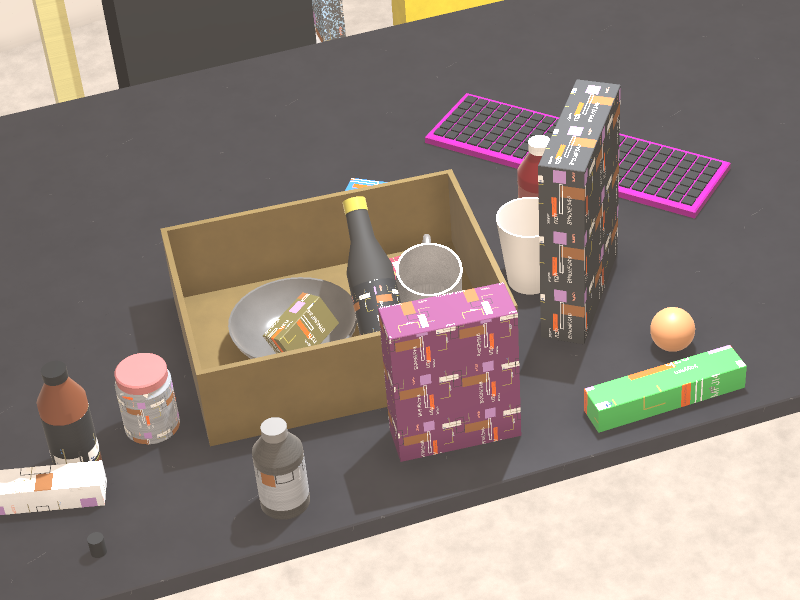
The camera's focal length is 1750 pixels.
> Tell me the distance from the viewpoint to the bottle near 66,417.
6.8 ft.
> Which has more distance from the camera: the cap near 97,545 or the spot at pixel 647,469?
The spot at pixel 647,469.
> Is the spot at pixel 750,111 or is the cup near 521,243 the farther one from the camera?
The spot at pixel 750,111.
> I want to know how far the spot at pixel 445,129 is from the camera.
8.6 ft.
